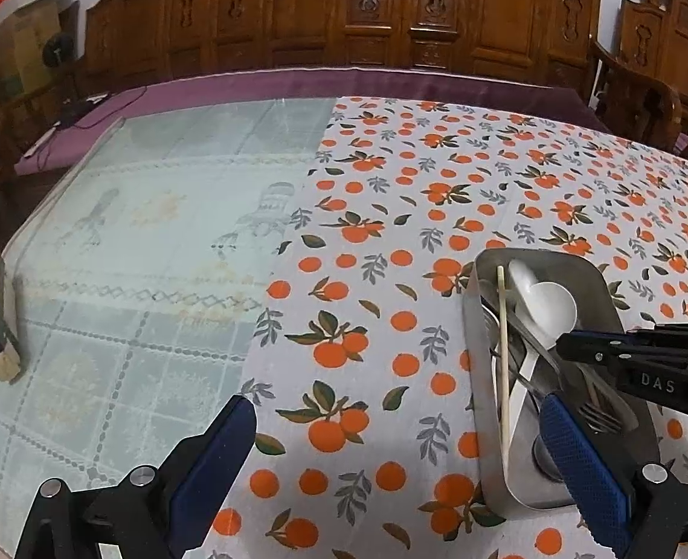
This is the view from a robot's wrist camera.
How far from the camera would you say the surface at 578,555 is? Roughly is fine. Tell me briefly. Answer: Depth: 17 cm.
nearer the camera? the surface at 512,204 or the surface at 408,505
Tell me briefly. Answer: The surface at 408,505 is closest.
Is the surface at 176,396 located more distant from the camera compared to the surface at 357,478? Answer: Yes.
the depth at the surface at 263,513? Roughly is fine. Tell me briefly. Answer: Roughly 21 cm from the viewpoint.
